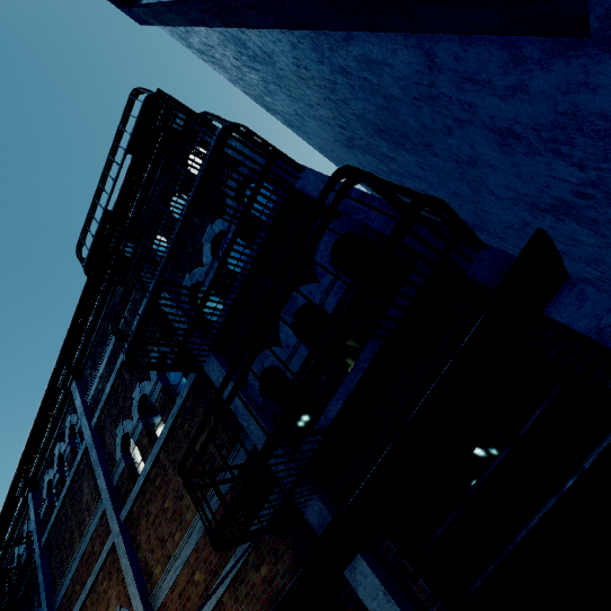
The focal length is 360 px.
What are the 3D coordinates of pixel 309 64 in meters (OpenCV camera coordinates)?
(0.05, -3.76, 5.84)

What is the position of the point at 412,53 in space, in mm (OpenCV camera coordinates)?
(1138, -2692, 4014)

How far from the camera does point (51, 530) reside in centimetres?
888

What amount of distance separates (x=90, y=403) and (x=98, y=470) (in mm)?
1907

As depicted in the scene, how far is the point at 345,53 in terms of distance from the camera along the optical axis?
4.83m

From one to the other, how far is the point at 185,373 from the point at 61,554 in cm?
645

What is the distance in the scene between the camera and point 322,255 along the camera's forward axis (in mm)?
4536

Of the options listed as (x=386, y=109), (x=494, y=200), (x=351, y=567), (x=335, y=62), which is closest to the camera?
(x=351, y=567)

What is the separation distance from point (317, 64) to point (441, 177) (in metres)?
3.52

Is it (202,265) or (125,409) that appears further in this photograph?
(125,409)

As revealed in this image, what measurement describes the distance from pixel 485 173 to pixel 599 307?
14.2 feet

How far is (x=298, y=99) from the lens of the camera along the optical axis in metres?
8.02

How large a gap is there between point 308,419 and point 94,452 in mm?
5927

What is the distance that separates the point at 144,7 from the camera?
290 inches

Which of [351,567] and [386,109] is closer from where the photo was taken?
[351,567]

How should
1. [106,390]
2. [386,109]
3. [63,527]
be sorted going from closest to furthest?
[386,109] → [106,390] → [63,527]

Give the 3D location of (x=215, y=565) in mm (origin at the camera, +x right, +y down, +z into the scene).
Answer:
(-1243, 3596, 4806)

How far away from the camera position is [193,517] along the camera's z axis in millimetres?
5307

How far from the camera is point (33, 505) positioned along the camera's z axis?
9.76 m

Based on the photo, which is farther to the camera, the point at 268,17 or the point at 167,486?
the point at 167,486

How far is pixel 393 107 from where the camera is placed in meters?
5.64

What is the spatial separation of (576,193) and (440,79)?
2547 mm

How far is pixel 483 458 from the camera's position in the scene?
10.3 ft
